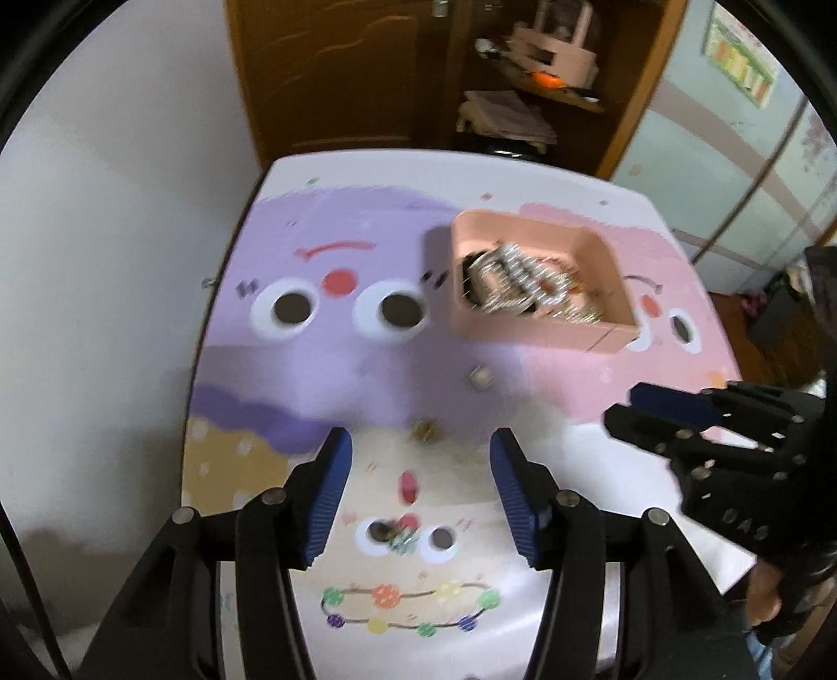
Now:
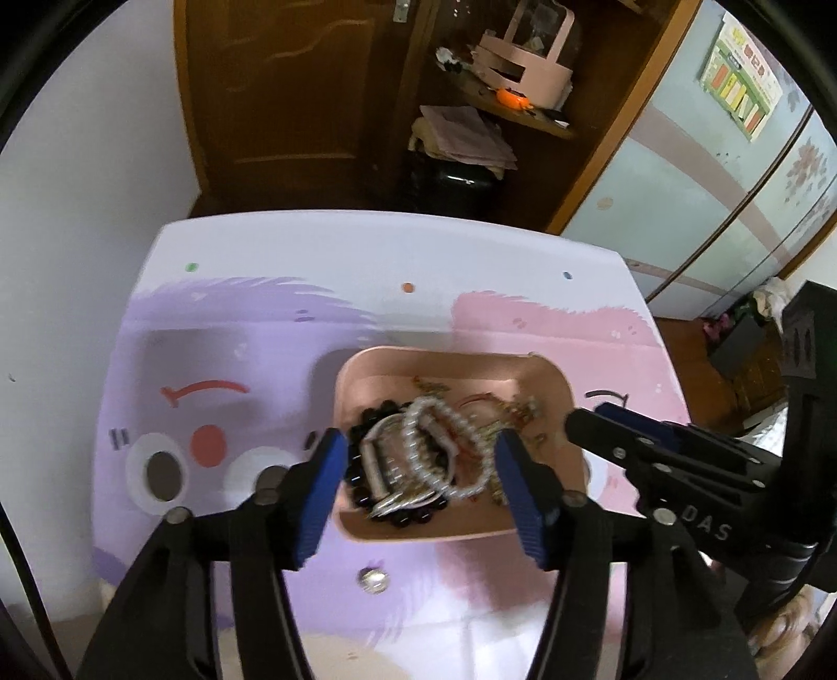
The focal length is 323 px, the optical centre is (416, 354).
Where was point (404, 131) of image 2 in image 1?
[451, 114]
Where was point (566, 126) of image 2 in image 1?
[596, 101]
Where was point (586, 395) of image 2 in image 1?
[627, 277]
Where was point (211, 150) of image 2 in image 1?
[270, 135]
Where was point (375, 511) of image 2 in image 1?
[483, 309]
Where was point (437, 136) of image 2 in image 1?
[484, 116]
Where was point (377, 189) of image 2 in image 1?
hidden
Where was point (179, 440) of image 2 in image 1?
[311, 280]
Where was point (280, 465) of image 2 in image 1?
[402, 292]
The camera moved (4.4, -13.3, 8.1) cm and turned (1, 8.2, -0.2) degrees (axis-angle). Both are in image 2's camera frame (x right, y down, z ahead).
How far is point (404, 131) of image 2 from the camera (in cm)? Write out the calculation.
Match in image 1: (451, 114)
Lens distortion: too large to triangulate
Depth by eye ≈ 105.2 cm
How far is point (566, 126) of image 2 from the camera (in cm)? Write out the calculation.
Match in image 1: (596, 101)
Lens distortion: too large to triangulate
Depth by eye ≈ 58.1 cm
